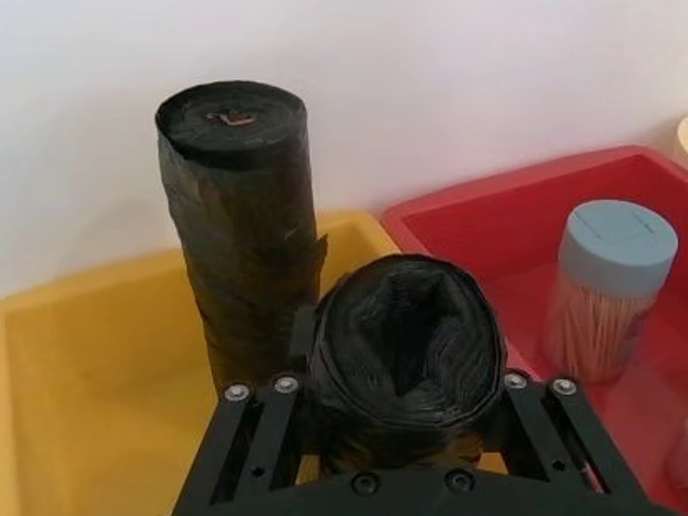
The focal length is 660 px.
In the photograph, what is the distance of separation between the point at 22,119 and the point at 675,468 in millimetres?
314

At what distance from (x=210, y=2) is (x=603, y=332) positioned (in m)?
0.232

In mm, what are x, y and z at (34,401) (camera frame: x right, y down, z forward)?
(-132, 62, 284)

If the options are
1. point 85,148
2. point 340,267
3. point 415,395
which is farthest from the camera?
point 340,267

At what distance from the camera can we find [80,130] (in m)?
0.267

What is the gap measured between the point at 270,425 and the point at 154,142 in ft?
0.578

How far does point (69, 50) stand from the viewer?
247 millimetres

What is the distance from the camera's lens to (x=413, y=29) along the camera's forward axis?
30.3cm

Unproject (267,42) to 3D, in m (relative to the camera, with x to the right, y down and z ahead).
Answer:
(-0.032, -0.090, 0.278)

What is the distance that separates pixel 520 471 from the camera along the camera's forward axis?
5.28 inches

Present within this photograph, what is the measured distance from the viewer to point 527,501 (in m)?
0.110

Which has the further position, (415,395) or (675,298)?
(675,298)

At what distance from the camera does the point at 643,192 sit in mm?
398

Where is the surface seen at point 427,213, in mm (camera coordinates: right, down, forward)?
(45, -23, 351)

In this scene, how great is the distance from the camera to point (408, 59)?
0.311m

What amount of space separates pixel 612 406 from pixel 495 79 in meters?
0.180

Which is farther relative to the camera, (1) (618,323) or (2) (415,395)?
(1) (618,323)

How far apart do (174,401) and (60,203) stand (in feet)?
0.363

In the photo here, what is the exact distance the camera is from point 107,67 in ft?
0.843

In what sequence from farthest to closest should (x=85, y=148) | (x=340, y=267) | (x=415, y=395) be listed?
(x=340, y=267) > (x=85, y=148) > (x=415, y=395)

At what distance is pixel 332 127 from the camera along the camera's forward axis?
315 mm

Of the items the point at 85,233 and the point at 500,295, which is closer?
the point at 85,233

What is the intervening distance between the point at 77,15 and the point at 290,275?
122mm
